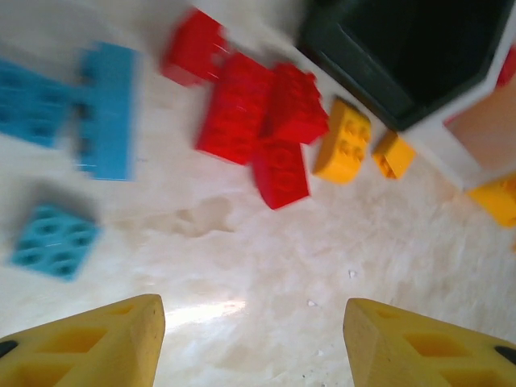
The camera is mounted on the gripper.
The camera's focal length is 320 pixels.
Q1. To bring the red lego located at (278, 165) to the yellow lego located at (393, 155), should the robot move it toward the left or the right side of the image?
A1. Right.

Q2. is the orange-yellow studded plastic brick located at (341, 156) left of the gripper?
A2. No.

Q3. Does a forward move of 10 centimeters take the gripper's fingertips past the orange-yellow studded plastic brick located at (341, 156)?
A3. No.

